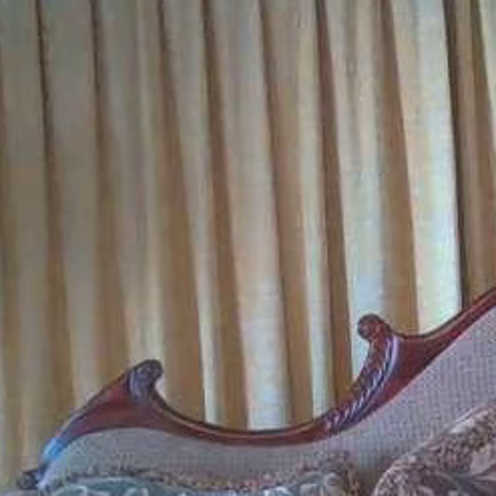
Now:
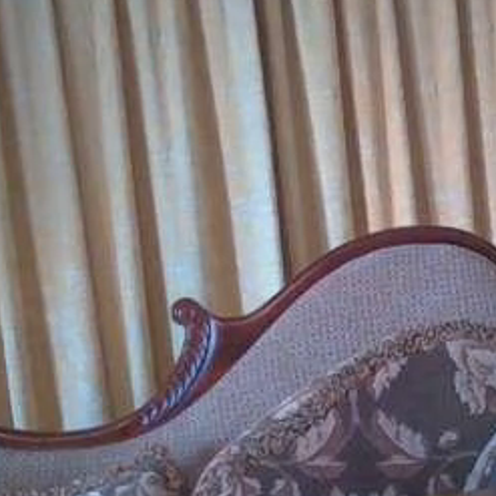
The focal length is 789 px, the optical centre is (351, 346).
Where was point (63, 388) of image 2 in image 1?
[252, 390]
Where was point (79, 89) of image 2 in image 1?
[282, 117]
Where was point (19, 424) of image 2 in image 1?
[211, 420]
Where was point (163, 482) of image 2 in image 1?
[343, 484]
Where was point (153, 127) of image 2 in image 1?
[346, 153]
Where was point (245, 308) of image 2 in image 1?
[425, 326]
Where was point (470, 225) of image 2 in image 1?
out of view
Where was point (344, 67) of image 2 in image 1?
out of view
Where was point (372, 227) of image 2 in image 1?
out of view
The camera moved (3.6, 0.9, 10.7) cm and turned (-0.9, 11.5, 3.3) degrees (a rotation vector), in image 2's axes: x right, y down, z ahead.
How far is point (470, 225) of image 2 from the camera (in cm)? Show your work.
Match in image 1: out of view, so can't triangulate
Estimated depth ≈ 236.7 cm
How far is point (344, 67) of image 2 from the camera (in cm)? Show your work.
Match in image 1: out of view, so can't triangulate
Estimated depth ≈ 230.5 cm
